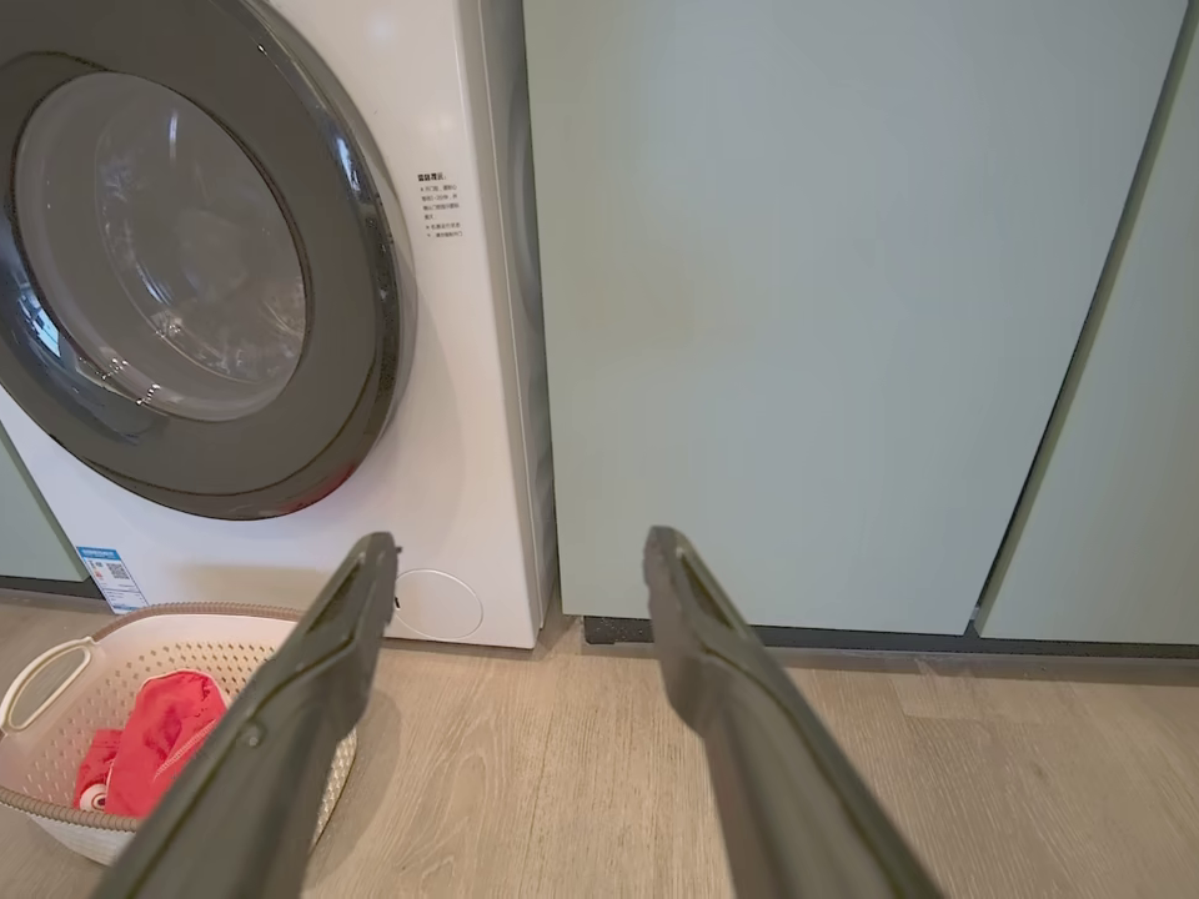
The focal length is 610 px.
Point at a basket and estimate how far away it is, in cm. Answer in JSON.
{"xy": [69, 697], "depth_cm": 58.1}
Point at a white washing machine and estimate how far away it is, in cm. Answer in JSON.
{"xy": [207, 182], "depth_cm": 50.8}
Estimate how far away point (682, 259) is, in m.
0.46
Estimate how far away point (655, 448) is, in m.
0.55
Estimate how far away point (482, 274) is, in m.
0.49
